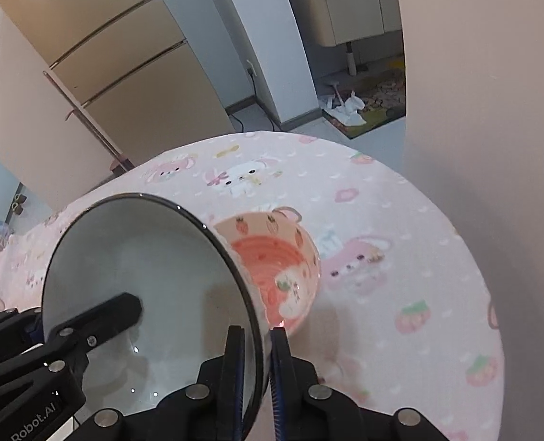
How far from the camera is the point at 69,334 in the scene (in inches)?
3.79

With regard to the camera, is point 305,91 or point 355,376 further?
point 305,91

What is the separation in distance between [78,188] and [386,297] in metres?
2.117

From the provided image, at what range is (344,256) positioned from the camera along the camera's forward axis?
0.276 meters

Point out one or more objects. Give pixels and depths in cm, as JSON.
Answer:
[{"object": "fridge", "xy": [117, 54], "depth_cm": 93.3}, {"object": "large pink bowl", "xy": [279, 265], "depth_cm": 27.4}, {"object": "round table", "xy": [418, 274], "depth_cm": 24.3}]

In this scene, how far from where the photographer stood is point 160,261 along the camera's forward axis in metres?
0.134

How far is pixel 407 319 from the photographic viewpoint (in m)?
0.223

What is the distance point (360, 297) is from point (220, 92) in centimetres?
182.5

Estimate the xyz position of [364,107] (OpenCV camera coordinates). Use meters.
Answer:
(0.537, -0.664, 1.564)

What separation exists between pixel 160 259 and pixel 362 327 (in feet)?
0.587

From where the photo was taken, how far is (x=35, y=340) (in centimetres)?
11.0

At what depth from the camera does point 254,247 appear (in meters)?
0.275

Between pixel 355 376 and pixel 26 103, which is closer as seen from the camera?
pixel 355 376

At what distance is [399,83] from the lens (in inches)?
64.87

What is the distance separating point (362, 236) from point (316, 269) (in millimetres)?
96

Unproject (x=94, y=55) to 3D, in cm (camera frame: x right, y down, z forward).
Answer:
(-68.1, -69.9, 88.8)

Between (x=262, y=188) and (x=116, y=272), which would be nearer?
(x=116, y=272)

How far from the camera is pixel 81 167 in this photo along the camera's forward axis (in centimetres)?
163.5
